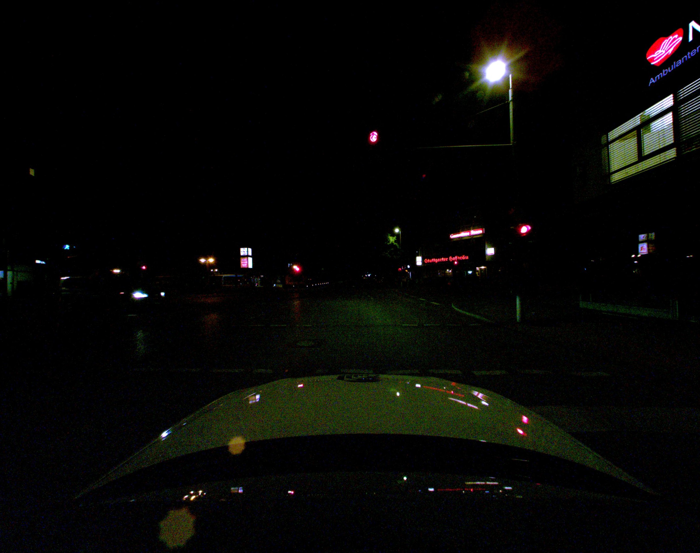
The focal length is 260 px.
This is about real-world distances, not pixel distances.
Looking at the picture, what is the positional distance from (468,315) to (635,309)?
490 cm

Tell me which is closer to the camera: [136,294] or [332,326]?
[332,326]

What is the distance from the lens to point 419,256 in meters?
41.8

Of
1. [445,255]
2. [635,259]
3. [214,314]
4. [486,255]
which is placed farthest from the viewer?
[445,255]

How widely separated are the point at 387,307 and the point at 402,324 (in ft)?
15.4

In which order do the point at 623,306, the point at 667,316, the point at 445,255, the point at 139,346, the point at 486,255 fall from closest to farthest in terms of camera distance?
1. the point at 139,346
2. the point at 667,316
3. the point at 623,306
4. the point at 486,255
5. the point at 445,255

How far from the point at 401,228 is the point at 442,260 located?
765 centimetres

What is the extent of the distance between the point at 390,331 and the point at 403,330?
0.38m

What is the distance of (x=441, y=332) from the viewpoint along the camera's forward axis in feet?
23.3

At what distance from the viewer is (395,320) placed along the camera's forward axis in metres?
9.22

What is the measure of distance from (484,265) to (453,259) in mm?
4102

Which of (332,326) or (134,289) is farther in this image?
(134,289)

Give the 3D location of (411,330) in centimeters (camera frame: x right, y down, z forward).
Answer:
(160, 155, 740)

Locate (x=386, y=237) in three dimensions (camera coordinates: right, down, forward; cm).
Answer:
(458, -532, 3808)

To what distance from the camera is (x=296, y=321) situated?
915 centimetres

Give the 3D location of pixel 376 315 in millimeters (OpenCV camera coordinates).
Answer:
(861, 1589, 10313)

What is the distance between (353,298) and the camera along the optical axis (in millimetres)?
19938

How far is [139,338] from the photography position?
712 centimetres

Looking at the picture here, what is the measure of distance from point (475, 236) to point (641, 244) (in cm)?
2080

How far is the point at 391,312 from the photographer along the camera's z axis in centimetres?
1124

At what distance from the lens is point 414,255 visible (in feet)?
163

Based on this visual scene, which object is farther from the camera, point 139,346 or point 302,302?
point 302,302

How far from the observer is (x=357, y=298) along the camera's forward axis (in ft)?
63.8
